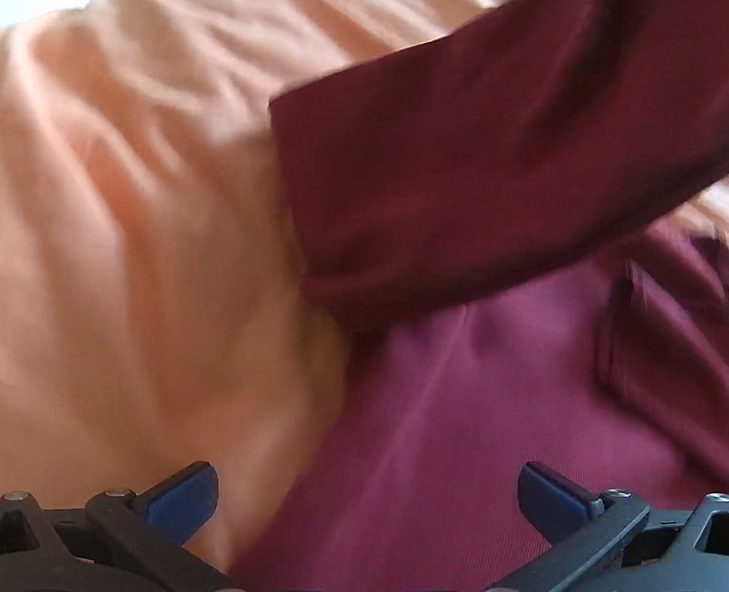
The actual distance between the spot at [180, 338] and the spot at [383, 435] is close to nine centimetres.
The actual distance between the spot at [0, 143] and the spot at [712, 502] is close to thirty-one centimetres.
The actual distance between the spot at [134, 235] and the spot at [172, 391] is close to seven centimetres.
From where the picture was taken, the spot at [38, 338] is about fourteen centimetres away.
